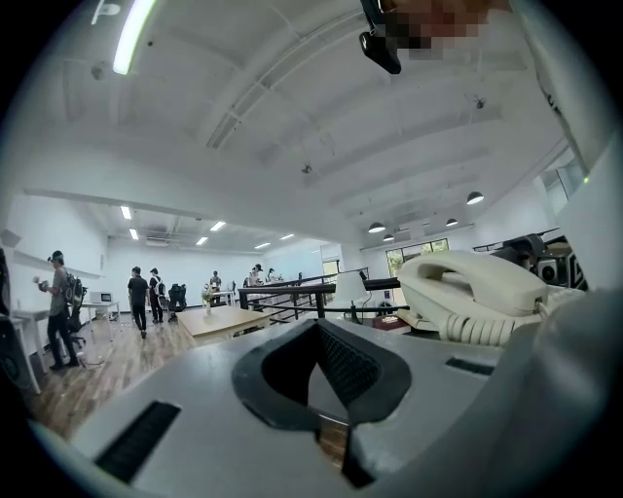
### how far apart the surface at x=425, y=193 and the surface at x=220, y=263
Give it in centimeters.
911.2 cm.

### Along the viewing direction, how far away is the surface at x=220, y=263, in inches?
241.2 in.

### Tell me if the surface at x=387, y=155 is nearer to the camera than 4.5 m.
Yes.

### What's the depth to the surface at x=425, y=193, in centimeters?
459.6 cm.

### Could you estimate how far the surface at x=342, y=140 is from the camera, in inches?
109.5 in.

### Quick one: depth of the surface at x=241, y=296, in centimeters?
219.3 cm.

